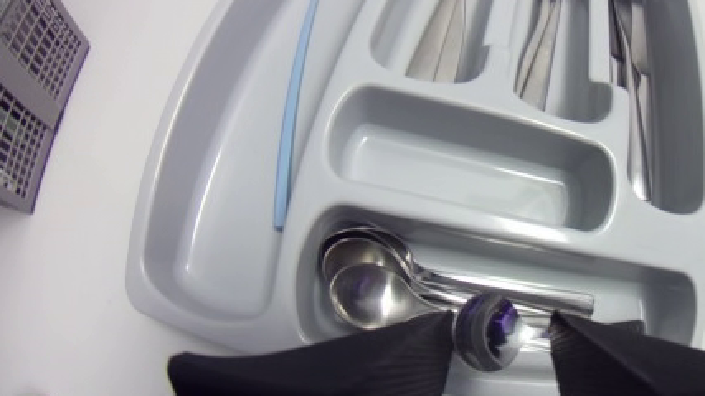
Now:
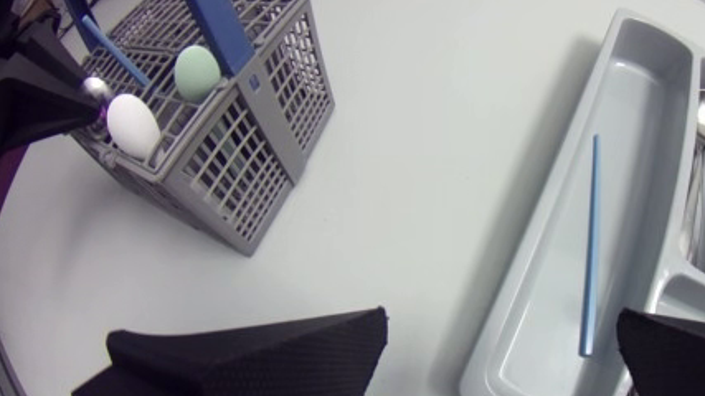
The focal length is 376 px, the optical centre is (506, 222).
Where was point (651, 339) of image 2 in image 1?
on the gripper
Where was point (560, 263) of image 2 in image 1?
[253, 119]
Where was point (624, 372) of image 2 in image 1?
[285, 237]
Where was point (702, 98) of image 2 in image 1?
out of view
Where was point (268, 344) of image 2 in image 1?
on the gripper
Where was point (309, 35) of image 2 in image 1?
out of view
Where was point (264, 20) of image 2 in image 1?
out of view
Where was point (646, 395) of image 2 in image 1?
on the gripper
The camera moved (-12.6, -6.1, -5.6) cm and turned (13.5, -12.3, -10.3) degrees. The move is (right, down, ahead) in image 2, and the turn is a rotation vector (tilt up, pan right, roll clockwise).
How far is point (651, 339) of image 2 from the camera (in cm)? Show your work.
Same point in image 1: it moves with the camera, so can't triangulate
Depth by eye ≈ 8.2 cm
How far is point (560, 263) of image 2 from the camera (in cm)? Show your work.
Same point in image 1: (253, 119)
Lens distortion: too large to triangulate
Depth by eye ≈ 25.4 cm
